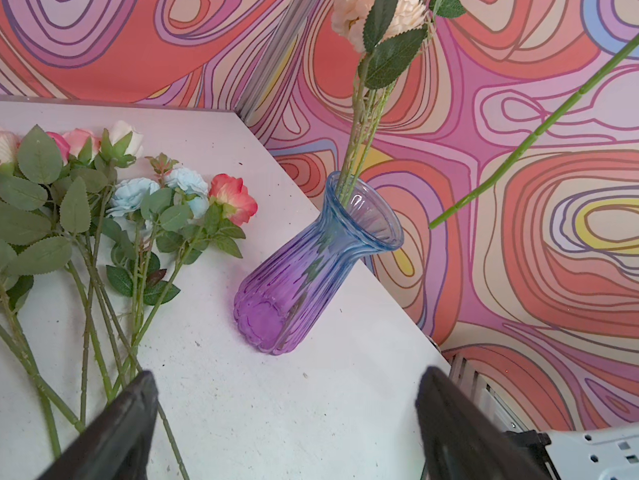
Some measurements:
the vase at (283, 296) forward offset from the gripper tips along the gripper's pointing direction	24.3 cm.
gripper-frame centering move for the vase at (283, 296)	Right 0.2 cm / down 18.6 cm.
